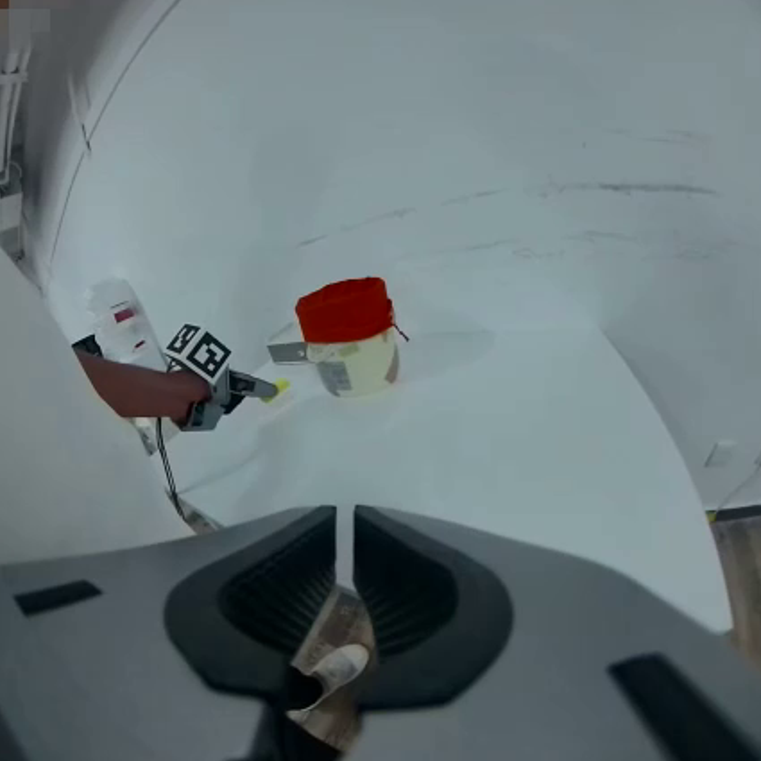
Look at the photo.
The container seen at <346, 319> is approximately 16.7 cm in width.
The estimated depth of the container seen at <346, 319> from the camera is 45.9 cm.
